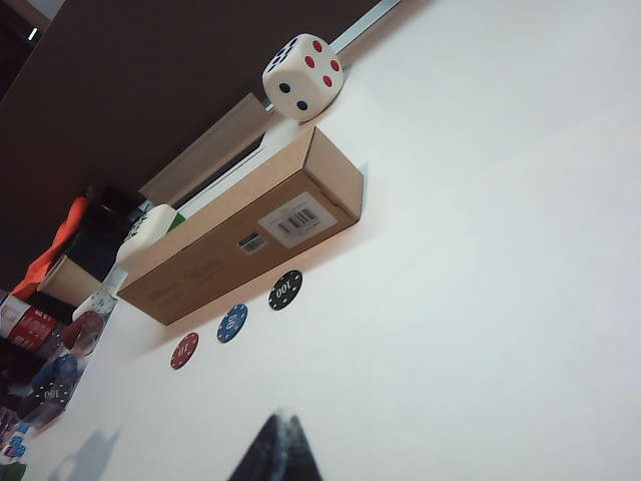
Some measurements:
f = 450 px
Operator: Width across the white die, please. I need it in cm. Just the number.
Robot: 11.1
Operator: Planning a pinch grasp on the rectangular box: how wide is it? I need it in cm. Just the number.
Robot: 9.2
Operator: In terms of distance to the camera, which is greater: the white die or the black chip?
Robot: white die
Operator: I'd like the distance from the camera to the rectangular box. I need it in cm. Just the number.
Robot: 40.2
